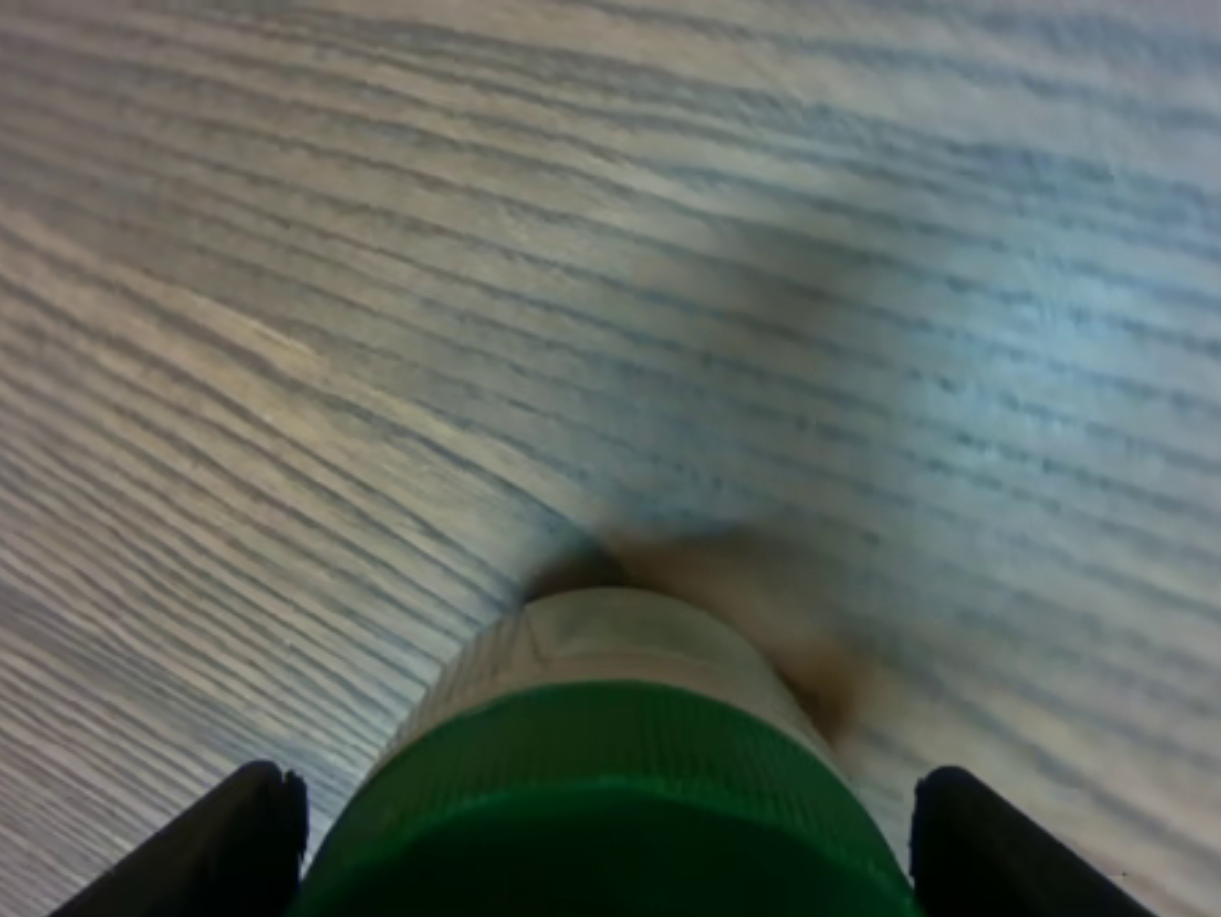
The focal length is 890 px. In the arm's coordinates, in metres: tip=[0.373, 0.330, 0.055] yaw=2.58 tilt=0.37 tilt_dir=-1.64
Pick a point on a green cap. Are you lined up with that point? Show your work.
Green cap: pixel (617, 819)
Going straight down, the gripper lands at: (630, 815)
Gap right in the picture: about 0.002 m
Gap up in the picture: about 0.007 m
Picture right, in the arm's axes = (cos(yaw), sin(yaw)) = (cos(2.58), sin(2.58)) = (-0.846, 0.533)
Picture up, in the arm's axes = (-sin(yaw), cos(yaw)) = (-0.533, -0.846)
Move = gap right * picture right + gap up * picture up = 0.002 * (-0.846, 0.533) + 0.007 * (-0.533, -0.846) = (-0.005, -0.005) m
New position = tip + move = (0.373, 0.330) + (-0.005, -0.005) = (0.368, 0.325) m
Distance to move = sqrt((-0.005)^2 + (-0.005)^2) = 0.007 m
Lined up (within 0.02 m)? 0.007 < 0.02, so yes
